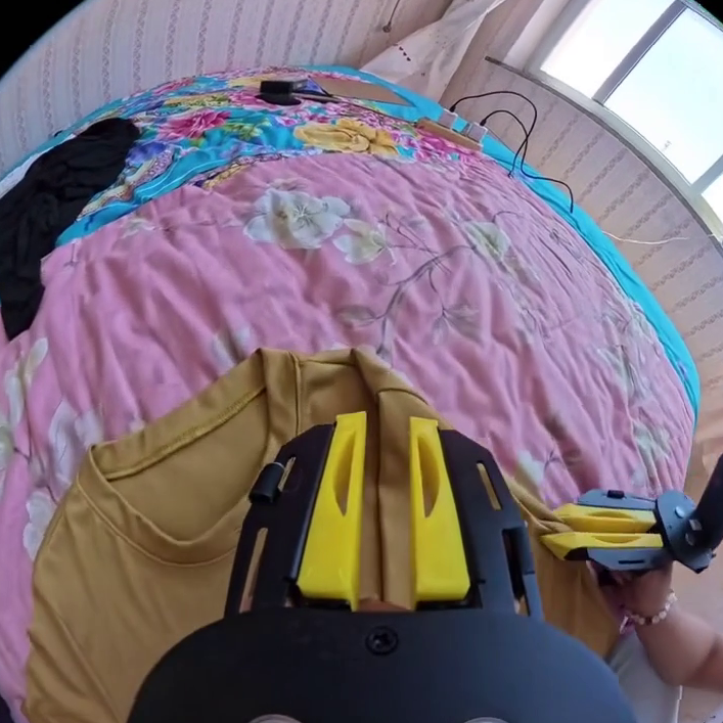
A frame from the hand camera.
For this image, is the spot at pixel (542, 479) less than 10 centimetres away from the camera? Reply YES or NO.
NO
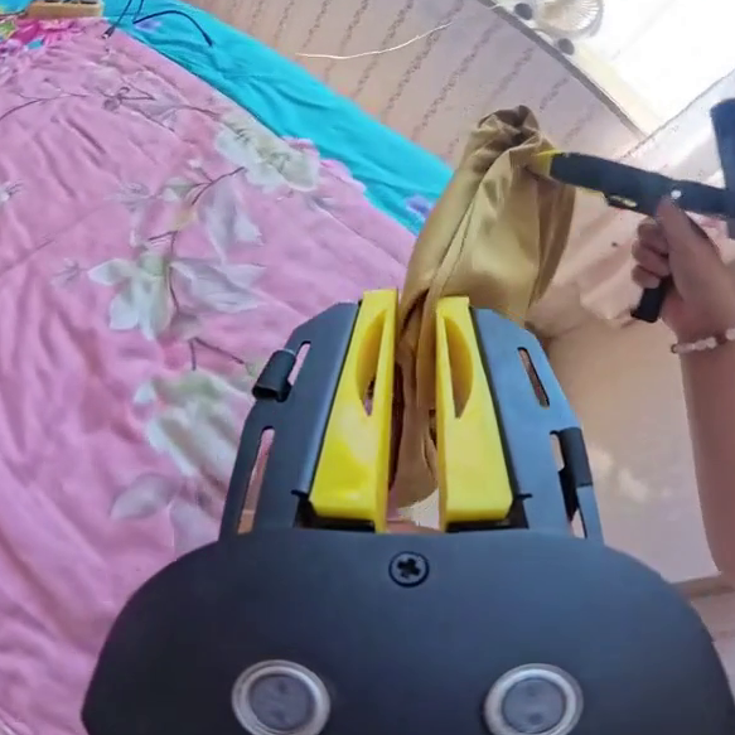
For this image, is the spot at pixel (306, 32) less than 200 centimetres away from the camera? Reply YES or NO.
YES
